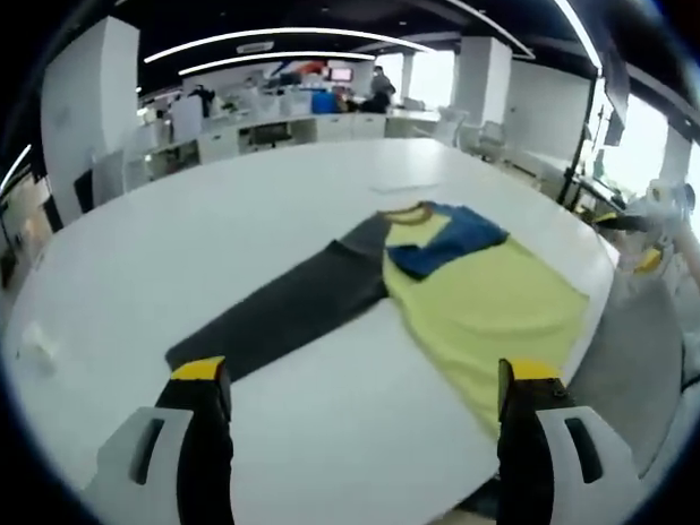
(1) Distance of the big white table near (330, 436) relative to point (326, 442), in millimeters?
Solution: 8 millimeters
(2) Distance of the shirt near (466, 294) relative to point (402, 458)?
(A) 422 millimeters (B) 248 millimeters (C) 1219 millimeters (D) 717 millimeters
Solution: B
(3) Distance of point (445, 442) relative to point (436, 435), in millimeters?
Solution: 14 millimeters
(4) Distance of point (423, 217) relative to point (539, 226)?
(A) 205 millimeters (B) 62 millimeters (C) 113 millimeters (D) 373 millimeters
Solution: D
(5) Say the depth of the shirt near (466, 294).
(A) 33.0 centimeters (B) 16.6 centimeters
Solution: A
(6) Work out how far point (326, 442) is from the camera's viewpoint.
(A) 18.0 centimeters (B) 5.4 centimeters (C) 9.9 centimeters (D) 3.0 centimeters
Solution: A
